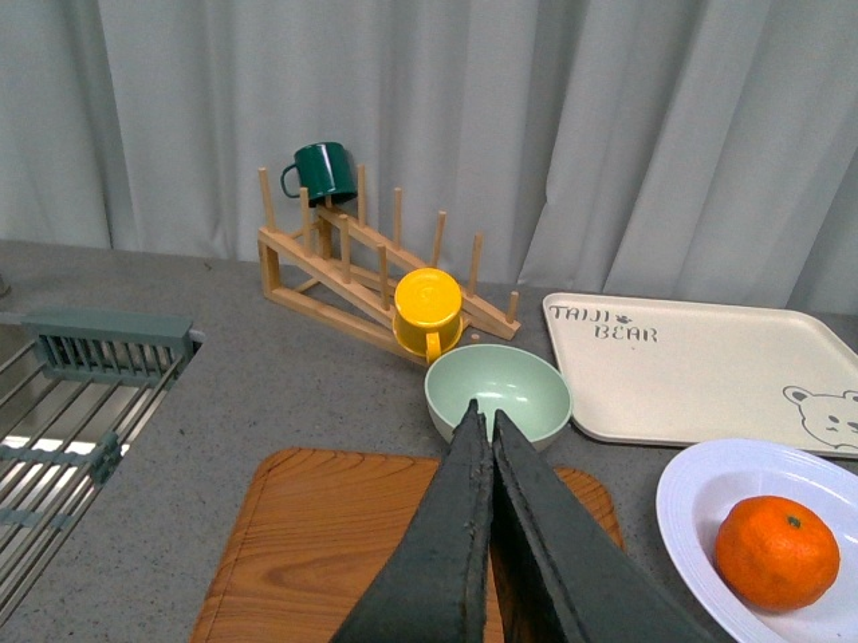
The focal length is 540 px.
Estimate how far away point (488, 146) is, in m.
0.68
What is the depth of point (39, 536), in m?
0.44
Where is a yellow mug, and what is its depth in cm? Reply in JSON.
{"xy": [426, 322], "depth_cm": 52.0}
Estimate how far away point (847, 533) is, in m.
0.43
